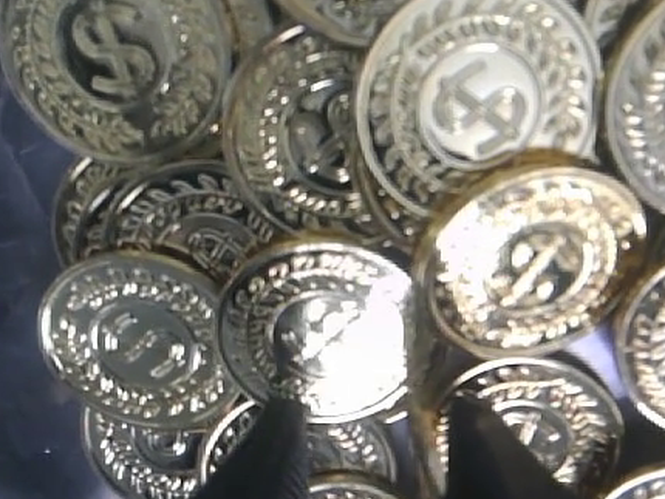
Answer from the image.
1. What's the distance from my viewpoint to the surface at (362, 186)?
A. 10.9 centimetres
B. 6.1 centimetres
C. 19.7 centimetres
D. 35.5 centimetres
A. 10.9 centimetres
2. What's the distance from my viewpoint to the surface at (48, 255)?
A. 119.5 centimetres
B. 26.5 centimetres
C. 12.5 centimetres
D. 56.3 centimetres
C. 12.5 centimetres
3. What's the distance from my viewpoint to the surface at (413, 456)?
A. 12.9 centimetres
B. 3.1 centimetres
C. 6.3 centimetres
A. 12.9 centimetres
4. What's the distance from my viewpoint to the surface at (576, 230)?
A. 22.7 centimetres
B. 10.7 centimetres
B. 10.7 centimetres
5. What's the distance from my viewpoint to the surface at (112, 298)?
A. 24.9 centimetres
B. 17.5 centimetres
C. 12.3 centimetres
C. 12.3 centimetres
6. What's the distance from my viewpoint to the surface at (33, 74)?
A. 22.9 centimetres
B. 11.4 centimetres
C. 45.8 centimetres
B. 11.4 centimetres
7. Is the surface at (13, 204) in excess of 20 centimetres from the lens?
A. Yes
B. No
B. No
